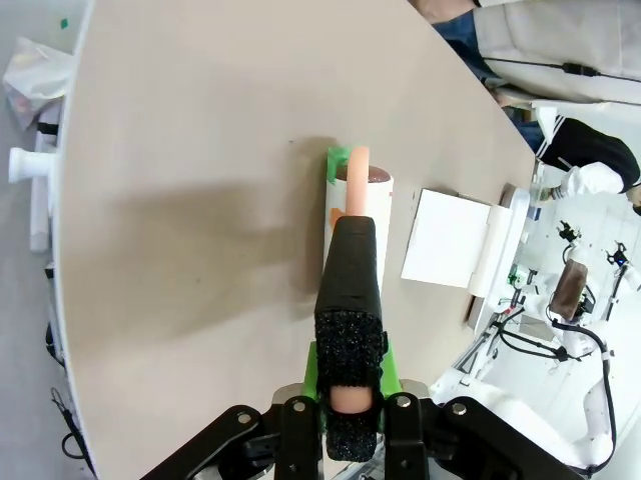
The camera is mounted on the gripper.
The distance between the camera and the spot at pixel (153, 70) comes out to 137 mm.
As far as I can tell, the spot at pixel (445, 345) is 719 mm from the camera.
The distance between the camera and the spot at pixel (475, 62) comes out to 559 mm.
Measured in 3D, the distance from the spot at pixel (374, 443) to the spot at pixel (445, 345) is 676 mm.
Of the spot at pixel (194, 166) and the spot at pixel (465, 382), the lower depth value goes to the spot at pixel (194, 166).
